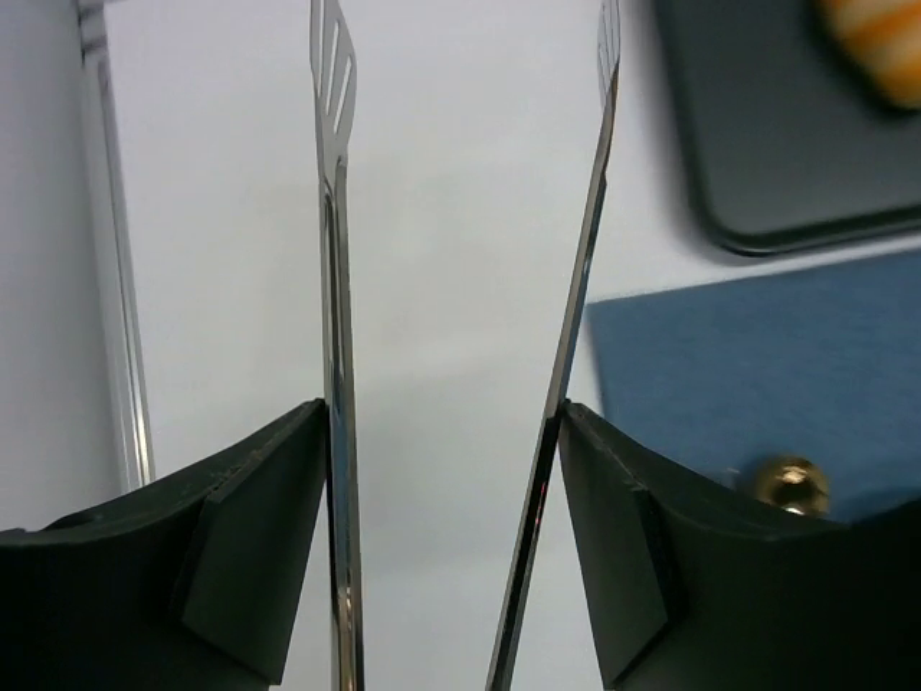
the bread side relative to gripper (left/right): right
